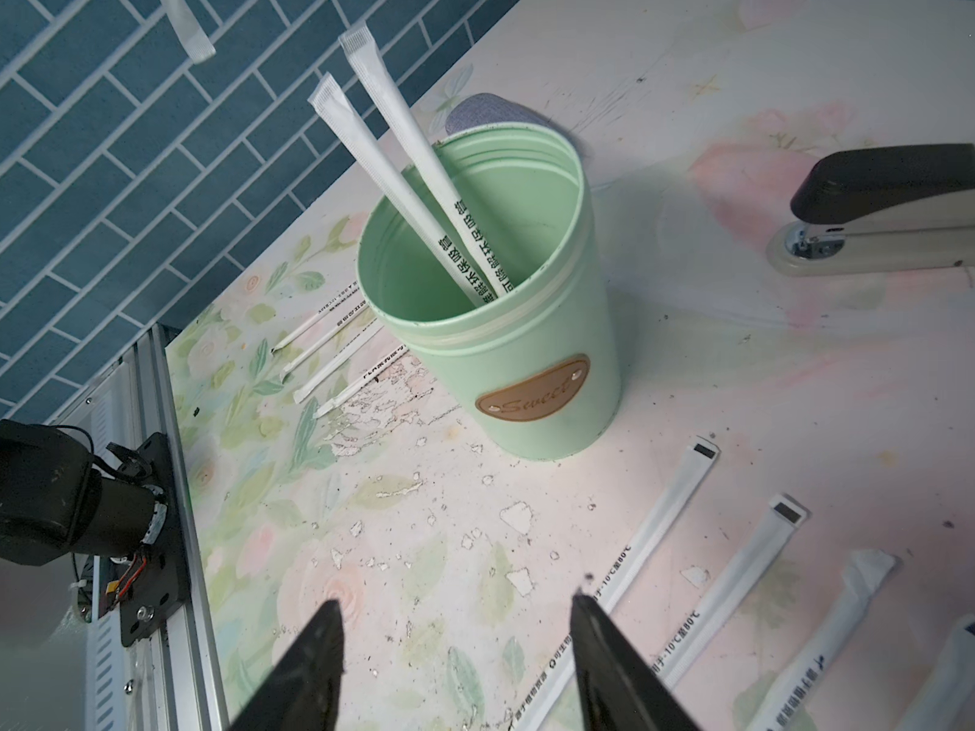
If I poke the right side of the mint-green storage cup near (501, 354), as seen in the image, does it move closer to the stapler near (893, 209)?
no

If a banner gradually covered the image from the bottom up, which of the mint-green storage cup near (501, 354) or the stapler near (893, 209) would be hidden first?
the mint-green storage cup

Someone behind the camera is looking at the mint-green storage cup near (501, 354). Which way should they turn their head to see the stapler near (893, 209), right or left?
right

If the photo were read like a map with north at the top, which of the stapler near (893, 209) or the mint-green storage cup near (501, 354) would be further north?
the stapler

